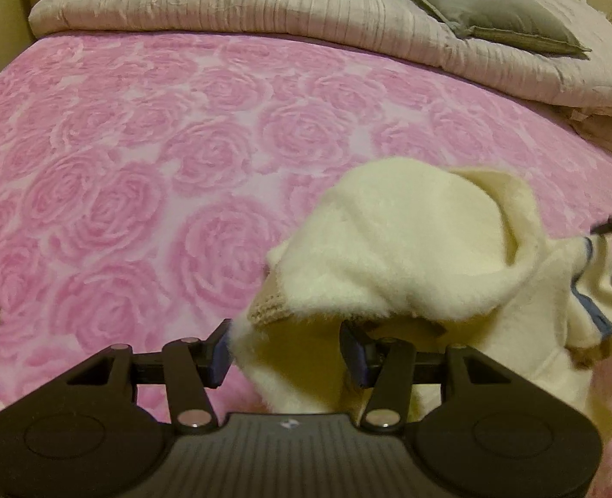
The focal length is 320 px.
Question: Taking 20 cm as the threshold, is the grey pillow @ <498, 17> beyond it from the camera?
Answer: Yes.

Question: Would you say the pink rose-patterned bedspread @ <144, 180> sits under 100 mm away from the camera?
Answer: No.

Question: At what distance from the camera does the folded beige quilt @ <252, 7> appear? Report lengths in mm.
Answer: 499 mm.

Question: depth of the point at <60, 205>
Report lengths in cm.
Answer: 28.3 cm.

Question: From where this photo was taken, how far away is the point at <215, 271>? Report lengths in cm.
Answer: 27.0 cm.

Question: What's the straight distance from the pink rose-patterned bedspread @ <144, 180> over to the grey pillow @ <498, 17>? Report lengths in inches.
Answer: 30.8 in.

